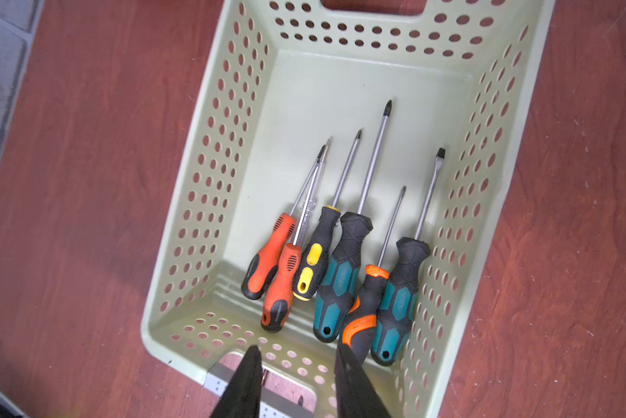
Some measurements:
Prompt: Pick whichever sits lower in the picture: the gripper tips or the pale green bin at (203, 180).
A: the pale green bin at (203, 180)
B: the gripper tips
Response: B

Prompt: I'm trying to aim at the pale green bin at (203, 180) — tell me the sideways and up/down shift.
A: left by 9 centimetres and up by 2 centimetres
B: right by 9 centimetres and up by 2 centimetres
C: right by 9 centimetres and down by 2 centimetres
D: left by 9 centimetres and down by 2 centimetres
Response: A

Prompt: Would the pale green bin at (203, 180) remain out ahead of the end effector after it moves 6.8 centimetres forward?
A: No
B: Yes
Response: B

